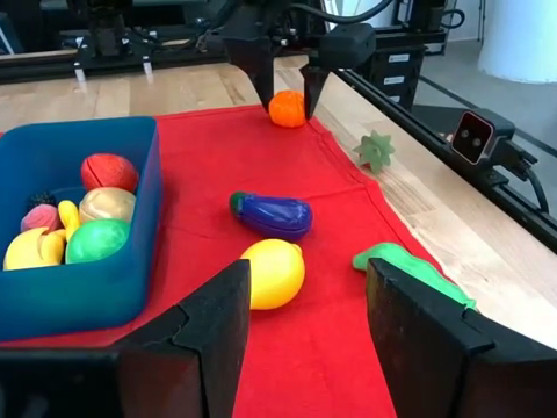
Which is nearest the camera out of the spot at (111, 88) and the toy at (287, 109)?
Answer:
The toy at (287, 109).
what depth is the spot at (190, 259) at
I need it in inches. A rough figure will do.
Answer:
11 inches.
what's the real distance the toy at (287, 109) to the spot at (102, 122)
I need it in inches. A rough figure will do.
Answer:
8 inches.
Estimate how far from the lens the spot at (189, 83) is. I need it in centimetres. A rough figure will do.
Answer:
60 centimetres.
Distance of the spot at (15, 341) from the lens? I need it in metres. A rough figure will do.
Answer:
0.23 metres.
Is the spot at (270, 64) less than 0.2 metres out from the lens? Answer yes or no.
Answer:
No.
